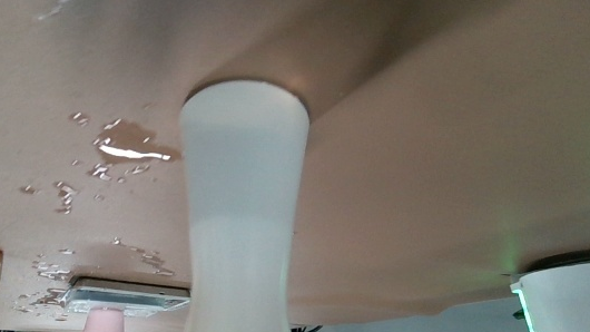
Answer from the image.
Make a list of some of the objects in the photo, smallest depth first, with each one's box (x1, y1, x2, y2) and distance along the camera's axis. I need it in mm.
- water puddle: [69, 111, 90, 127], 244 mm
- water puddle: [92, 118, 181, 164], 268 mm
- water puddle: [88, 164, 112, 182], 308 mm
- water puddle: [53, 180, 79, 214], 348 mm
- water puddle: [111, 237, 175, 276], 549 mm
- water puddle: [31, 261, 71, 281], 638 mm
- water puddle: [30, 289, 67, 309], 872 mm

